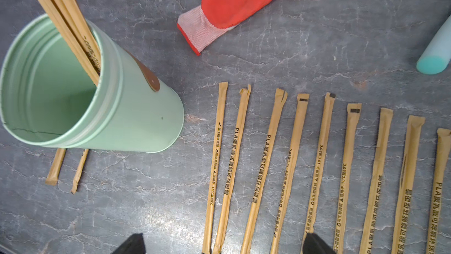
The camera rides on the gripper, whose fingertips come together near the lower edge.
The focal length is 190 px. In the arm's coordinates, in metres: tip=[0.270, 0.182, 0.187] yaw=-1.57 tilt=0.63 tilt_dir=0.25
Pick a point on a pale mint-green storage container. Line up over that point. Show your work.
Pale mint-green storage container: pixel (55, 110)
Spot straight below the gripper: (244, 198)
Offset right in the picture ≈ -0.177 m
Offset up in the picture ≈ 0.089 m
Picture right, in the arm's axes = (cos(yaw), sin(yaw)) = (cos(-1.57), sin(-1.57)) = (0.001, -1.000)
Picture up, in the arm's axes = (-sin(yaw), cos(yaw)) = (1.000, 0.001)
Move = offset right × picture right + offset up × picture up = -0.177 × (0.001, -1.000) + 0.089 × (1.000, 0.001) = (0.089, 0.177) m
Goal = tip + move = (0.270, 0.182) + (0.089, 0.177) = (0.359, 0.359) m
Distance to move = √(0.089² + 0.177²) = 0.198 m
Lined up before moving (within 0.02 m)? 0.198 ≥ 0.02, so no
